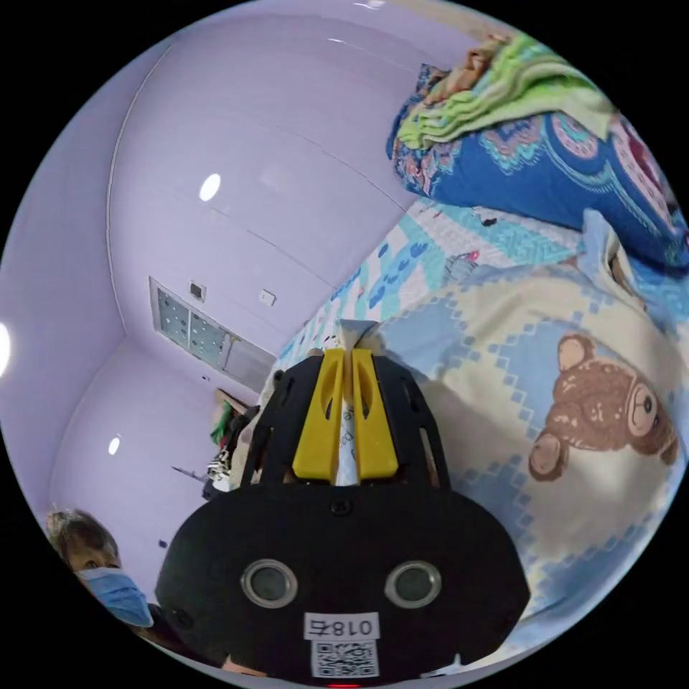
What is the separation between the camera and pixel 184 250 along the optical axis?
1024mm

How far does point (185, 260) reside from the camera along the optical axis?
108.1cm

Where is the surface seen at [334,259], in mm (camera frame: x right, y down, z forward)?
(-62, -474, 999)

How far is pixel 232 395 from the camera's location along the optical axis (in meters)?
2.439

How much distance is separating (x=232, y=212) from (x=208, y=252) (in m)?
0.345

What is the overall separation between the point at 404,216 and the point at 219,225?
1006mm

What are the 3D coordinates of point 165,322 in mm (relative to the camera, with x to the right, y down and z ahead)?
(-1957, -296, 1659)

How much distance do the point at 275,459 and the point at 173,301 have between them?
210.7 cm

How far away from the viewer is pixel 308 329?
115.1cm

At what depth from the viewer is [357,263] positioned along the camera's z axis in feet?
3.254

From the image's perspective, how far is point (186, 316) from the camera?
1.517 metres

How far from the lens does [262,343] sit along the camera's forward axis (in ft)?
5.208

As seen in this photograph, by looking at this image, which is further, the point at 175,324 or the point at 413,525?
the point at 175,324

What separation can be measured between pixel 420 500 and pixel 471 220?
50.0 cm

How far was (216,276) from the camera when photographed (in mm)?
1169

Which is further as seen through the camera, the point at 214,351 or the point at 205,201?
the point at 214,351

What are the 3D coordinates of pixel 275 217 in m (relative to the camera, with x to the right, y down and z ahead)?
(-0.358, -0.678, 0.868)

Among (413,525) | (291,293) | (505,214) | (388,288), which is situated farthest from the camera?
(291,293)

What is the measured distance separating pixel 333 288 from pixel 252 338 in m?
0.860

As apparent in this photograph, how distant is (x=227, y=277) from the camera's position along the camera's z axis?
45.83 inches

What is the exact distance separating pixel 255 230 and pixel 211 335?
1171 mm

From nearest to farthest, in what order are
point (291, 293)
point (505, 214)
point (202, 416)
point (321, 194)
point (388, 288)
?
point (505, 214) < point (388, 288) < point (321, 194) < point (291, 293) < point (202, 416)

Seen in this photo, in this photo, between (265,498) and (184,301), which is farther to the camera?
(184,301)
